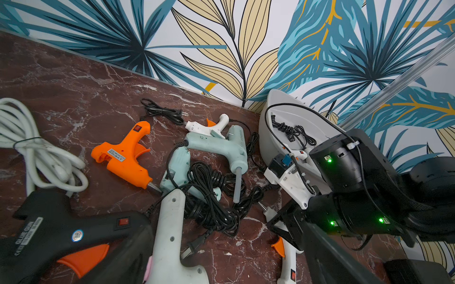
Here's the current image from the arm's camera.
**Question:** how far forward along the gripper's pointing direction is the orange trigger at (84,259) relative to the finger tips
**Answer:** Approx. 4.6 centimetres.

**Question:** Does the orange trigger at (84,259) appear on the left or right relative to the tool tip?
**Answer:** Left.

**Question:** In the wrist image, what vertical offset does the orange trigger at (84,259) have from the end effector's pointing axis?
**Answer:** 11.4 centimetres down.

